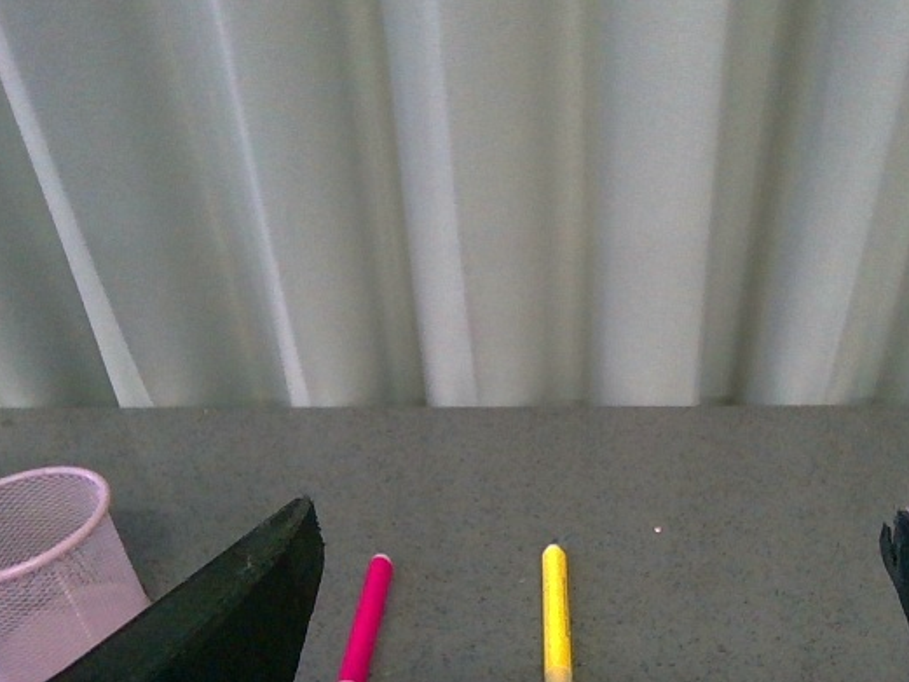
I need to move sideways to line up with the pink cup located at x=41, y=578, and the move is 25.3 cm to the left.
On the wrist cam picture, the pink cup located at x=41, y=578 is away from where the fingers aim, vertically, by 19.0 cm down.
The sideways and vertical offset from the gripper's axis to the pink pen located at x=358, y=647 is 11.3 cm to the left and 27.1 cm down.
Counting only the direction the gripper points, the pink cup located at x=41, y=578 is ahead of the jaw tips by 16.4 cm.
